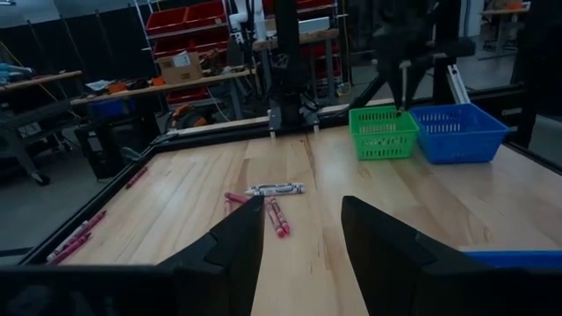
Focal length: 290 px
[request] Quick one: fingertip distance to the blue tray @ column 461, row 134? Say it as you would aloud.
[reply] Forty-one centimetres
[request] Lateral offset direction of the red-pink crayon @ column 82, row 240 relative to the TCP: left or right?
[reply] Left
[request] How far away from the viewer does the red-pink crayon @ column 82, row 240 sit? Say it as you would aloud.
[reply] Forty-two centimetres
